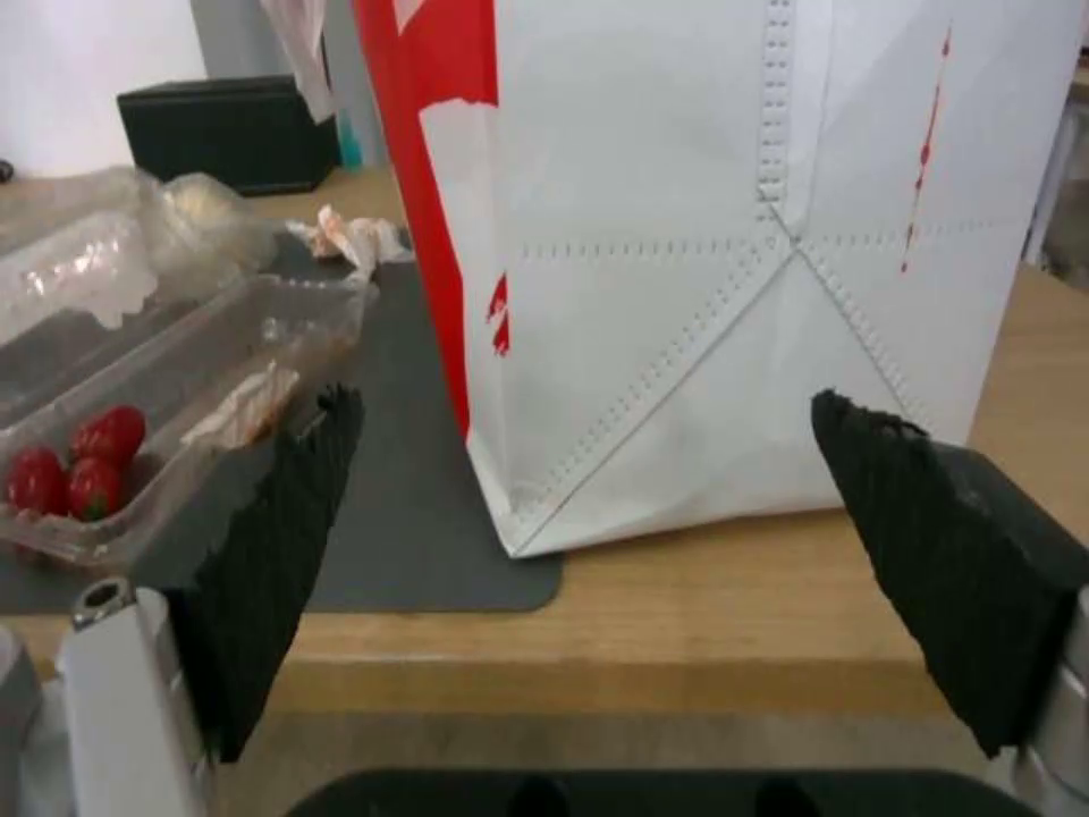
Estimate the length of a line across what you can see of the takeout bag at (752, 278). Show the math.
Actual size ≈ 23.3 cm
Edge pixels: (425, 278), (1012, 278)
Size in the image = 1012 - 425 = 587 px
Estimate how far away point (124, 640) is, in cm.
6.3
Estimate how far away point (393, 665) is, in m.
0.21
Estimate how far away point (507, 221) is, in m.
0.19
